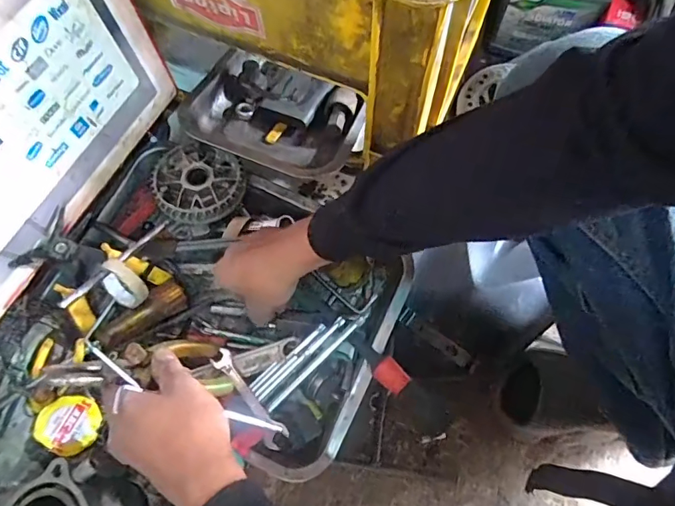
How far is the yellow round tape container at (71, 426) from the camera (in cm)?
42.5
